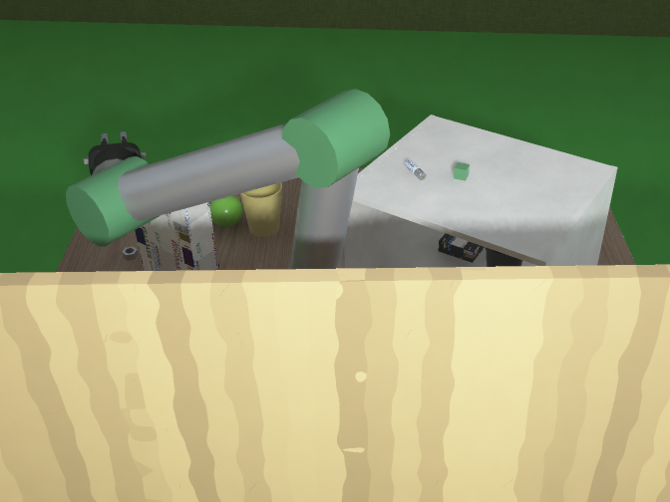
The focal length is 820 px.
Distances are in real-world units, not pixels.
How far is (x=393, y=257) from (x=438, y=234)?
120 millimetres

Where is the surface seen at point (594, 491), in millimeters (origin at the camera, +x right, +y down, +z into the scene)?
(316, 293, 979)

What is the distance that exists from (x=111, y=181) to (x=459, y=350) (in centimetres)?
53.7

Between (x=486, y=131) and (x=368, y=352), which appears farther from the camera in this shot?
(x=486, y=131)

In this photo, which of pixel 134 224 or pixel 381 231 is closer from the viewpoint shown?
pixel 134 224

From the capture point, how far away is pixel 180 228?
143.6 centimetres

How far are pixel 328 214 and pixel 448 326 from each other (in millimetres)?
292

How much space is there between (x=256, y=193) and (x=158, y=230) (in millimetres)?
269

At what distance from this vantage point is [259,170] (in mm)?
1022

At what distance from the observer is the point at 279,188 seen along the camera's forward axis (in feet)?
5.429

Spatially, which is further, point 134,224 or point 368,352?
point 134,224

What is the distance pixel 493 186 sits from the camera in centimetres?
135.7

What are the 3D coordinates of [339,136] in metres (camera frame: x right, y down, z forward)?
(0.005, -0.134, 0.956)

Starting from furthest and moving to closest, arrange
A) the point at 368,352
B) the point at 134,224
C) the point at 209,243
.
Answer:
the point at 209,243
the point at 134,224
the point at 368,352

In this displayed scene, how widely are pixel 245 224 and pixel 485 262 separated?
504 mm

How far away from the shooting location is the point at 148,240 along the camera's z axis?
152.1cm

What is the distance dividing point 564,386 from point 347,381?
235mm

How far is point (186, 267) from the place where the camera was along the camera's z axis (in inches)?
58.63

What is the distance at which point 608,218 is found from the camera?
1.694 m

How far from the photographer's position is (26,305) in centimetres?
81.3

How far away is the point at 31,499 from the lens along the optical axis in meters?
0.997

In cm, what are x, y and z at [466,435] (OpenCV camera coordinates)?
(14.9, 21.0, 92.0)

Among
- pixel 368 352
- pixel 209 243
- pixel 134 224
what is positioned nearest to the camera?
pixel 368 352
